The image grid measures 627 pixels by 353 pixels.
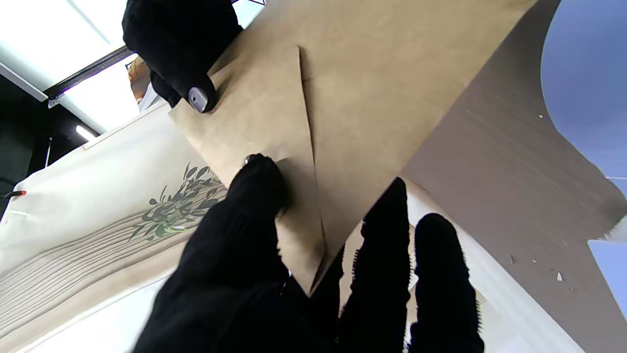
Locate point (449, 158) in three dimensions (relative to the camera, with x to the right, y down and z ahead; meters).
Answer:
(0.225, -0.036, 0.411)

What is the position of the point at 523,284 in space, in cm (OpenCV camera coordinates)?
(32.7, 15.2, 39.3)

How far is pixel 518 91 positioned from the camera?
25.7cm

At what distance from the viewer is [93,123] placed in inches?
127.78

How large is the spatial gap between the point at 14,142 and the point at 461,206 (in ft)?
12.75

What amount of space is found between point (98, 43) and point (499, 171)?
371.0cm

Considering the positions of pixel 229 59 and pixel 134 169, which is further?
pixel 134 169

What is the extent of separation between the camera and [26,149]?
2.72 m

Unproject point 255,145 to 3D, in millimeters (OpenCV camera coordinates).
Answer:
(-27, -20, 150)

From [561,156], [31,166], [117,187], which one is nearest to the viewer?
[561,156]

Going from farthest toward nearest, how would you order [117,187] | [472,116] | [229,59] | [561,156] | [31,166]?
[31,166] > [117,187] > [472,116] > [561,156] > [229,59]

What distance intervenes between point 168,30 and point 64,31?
359.9cm

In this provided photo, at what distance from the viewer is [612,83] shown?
0.16 m

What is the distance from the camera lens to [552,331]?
0.36 m

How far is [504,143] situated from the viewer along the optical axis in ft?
0.99

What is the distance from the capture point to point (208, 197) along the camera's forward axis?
29.88 inches

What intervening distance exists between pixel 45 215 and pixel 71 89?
2.94 m

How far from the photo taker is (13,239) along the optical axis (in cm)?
82.4

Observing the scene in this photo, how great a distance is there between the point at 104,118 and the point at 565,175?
409.8cm

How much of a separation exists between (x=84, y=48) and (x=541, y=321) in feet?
12.78

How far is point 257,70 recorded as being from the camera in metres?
0.17

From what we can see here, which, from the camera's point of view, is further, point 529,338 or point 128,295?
point 128,295

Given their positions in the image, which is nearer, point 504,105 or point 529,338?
point 504,105
